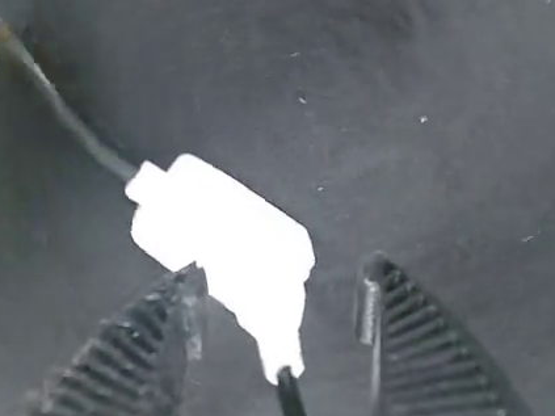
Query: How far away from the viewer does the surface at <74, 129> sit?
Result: roughly 6.8 inches
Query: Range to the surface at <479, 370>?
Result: roughly 3.8 inches
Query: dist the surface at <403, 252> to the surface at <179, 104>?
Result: roughly 3.4 inches
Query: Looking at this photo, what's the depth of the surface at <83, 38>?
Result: roughly 6.4 inches
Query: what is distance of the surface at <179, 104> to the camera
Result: roughly 6.8 inches
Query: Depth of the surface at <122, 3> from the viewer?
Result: roughly 6.3 inches
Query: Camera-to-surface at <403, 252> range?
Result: roughly 7.8 inches
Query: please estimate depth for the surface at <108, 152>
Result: roughly 7.0 inches
